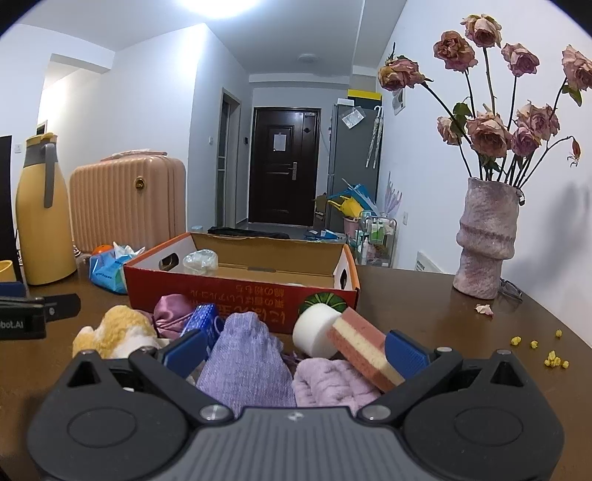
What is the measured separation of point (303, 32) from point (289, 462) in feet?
11.801

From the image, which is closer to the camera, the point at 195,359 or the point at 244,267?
the point at 195,359

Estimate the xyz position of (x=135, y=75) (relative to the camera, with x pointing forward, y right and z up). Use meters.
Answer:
(2.231, -1.893, 2.245)

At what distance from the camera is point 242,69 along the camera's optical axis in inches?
138.43

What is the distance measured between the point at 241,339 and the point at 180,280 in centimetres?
13.9

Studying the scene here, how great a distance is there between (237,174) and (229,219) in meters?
0.715

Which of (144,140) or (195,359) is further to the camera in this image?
(144,140)

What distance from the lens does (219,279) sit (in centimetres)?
32.7

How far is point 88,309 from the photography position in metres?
0.343

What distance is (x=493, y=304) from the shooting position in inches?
17.83

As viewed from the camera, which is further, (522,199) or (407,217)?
(407,217)

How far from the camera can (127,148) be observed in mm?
2521

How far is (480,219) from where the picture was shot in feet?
1.451

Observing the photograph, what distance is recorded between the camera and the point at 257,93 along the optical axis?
162.29 inches

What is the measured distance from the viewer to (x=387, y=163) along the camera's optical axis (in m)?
2.394

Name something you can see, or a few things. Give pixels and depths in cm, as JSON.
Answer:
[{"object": "white foam cylinder", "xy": [314, 329], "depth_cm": 27.4}, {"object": "purple knit cloth", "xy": [244, 362], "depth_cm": 22.9}]

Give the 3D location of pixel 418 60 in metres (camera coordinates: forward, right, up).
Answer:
(1.318, 0.815, 1.372)

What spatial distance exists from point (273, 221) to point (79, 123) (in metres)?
3.666
